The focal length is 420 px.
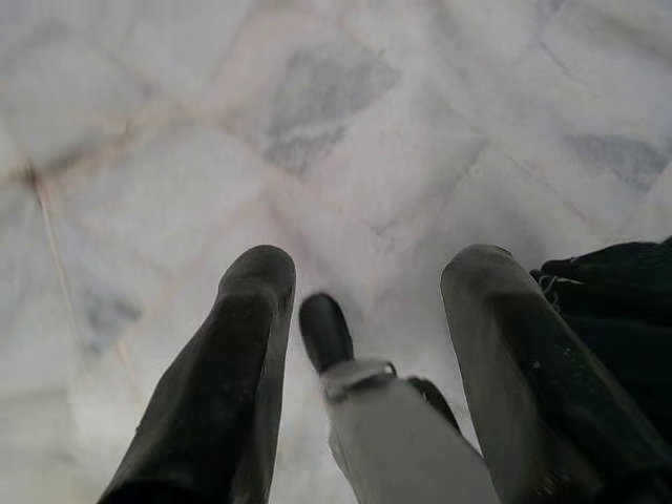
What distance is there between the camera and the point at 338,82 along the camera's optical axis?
630 mm

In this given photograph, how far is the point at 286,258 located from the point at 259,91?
0.58 meters

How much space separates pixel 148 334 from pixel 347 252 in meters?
0.32

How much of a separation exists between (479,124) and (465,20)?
0.535 feet

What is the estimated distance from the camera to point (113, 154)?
60.9 centimetres

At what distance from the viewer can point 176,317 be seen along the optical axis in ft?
2.00

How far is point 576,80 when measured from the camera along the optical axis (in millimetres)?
671

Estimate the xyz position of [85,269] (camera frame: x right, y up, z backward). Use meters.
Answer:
(-0.363, -0.020, -0.602)

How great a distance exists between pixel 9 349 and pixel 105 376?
0.14m

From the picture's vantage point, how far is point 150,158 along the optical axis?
61.2cm

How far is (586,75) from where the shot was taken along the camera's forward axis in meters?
0.67

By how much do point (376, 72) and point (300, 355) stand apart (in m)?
0.44

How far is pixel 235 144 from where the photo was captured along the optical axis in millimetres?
624

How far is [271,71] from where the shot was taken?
62.1cm

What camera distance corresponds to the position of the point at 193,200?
61.9 cm

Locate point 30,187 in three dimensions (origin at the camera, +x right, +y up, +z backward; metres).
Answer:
(-0.439, 0.098, -0.594)

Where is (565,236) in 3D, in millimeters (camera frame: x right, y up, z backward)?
(376, 30, -674)

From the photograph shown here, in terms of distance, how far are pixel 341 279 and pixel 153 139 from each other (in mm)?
349
